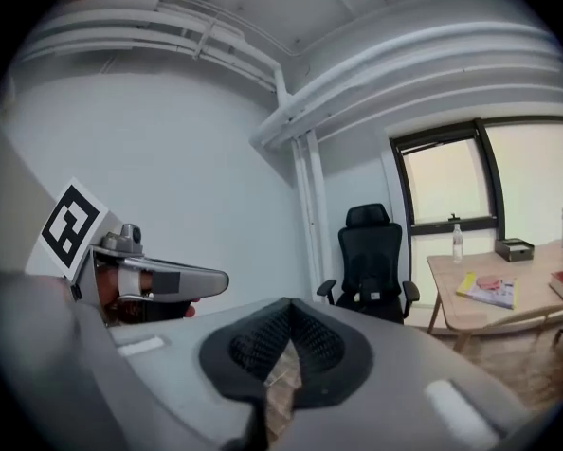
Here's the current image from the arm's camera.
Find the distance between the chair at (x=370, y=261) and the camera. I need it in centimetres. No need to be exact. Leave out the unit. 101
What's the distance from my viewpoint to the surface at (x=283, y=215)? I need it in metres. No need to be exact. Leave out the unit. 1.60
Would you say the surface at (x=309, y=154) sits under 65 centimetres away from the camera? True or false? false
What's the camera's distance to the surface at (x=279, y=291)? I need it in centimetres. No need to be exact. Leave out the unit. 146
